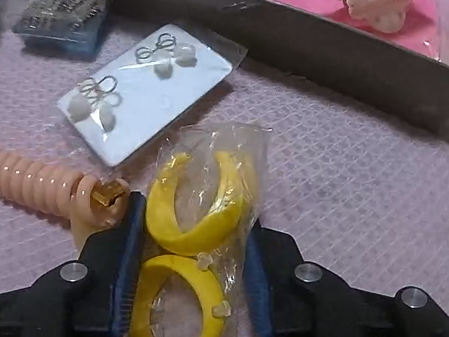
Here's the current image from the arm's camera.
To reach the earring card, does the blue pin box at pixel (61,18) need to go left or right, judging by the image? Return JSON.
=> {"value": "right"}
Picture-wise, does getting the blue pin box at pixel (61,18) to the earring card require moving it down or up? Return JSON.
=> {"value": "down"}
